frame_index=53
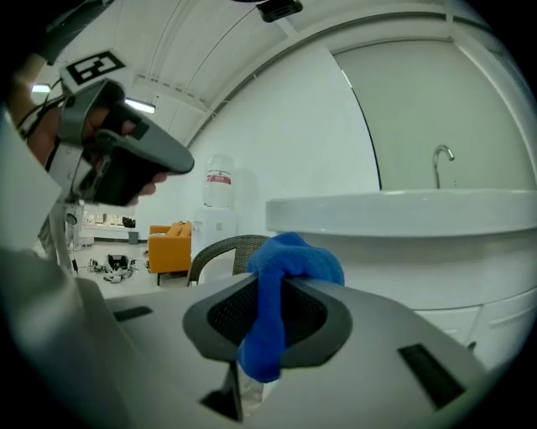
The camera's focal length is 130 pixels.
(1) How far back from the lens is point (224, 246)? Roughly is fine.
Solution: 79 centimeters.
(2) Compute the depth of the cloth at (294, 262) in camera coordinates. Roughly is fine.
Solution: 10 centimeters.
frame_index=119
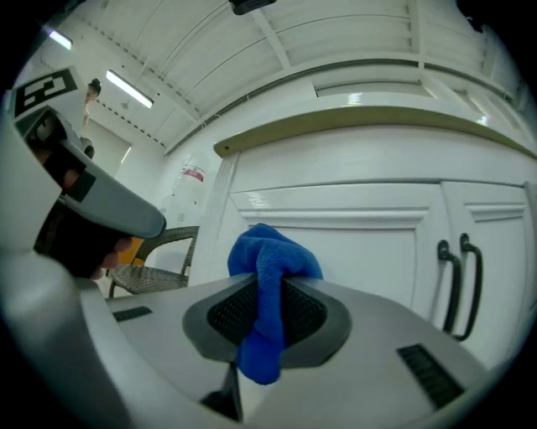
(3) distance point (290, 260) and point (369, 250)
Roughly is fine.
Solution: 8 centimeters.
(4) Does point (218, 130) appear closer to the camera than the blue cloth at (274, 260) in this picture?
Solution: No.
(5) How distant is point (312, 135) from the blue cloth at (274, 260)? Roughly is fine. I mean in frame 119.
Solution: 18 centimeters.
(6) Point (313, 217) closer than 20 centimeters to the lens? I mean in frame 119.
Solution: Yes.
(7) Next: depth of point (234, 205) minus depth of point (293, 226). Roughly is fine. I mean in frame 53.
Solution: 99 centimeters.
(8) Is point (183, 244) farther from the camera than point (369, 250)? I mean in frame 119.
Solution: Yes.
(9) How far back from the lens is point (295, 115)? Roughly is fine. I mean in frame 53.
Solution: 81 centimeters.
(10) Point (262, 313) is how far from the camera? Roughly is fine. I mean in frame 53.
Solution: 9 centimeters.
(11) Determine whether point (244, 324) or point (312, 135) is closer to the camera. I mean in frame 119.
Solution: Point (244, 324).
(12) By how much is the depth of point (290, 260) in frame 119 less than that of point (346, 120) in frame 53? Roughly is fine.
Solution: 47 centimeters.
